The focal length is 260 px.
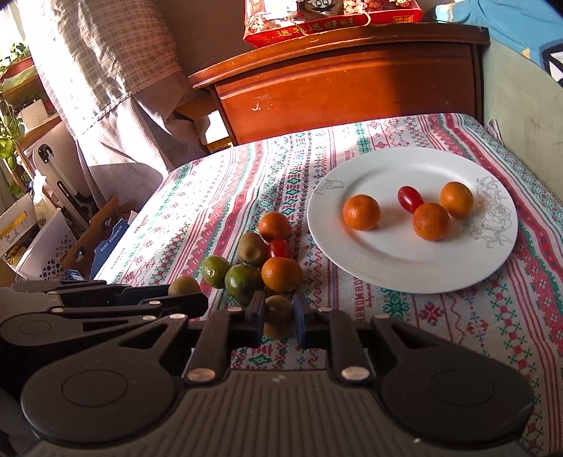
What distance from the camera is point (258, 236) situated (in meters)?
0.23

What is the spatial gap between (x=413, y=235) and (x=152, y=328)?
198 mm

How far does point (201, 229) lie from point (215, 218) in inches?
0.88

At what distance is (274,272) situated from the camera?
7.48 inches

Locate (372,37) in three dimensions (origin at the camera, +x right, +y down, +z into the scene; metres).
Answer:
(0.130, -0.273, 0.265)

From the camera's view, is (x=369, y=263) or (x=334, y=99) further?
(x=334, y=99)

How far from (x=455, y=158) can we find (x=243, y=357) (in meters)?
0.29

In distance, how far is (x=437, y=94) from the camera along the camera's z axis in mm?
307

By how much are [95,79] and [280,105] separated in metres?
0.45

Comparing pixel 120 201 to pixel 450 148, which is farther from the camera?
pixel 120 201

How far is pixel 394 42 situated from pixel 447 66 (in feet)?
0.30

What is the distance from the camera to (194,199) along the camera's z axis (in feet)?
1.24

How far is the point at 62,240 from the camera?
55.9cm

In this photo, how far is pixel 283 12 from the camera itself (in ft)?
1.33

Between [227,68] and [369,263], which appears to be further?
[227,68]

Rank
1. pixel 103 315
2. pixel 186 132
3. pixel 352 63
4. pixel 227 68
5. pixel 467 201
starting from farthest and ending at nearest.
pixel 186 132 → pixel 227 68 → pixel 352 63 → pixel 467 201 → pixel 103 315

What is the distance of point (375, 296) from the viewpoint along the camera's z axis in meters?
0.17

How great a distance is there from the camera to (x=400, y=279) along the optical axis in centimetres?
16.5

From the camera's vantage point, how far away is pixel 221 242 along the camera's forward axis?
0.28 meters

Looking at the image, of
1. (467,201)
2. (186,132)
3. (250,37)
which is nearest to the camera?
(467,201)

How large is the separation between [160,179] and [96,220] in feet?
0.65

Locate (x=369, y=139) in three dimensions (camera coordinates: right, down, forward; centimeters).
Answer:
(13.0, -13.9, 33.9)

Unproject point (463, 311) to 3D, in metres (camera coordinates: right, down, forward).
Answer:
(0.126, 0.051, 0.139)
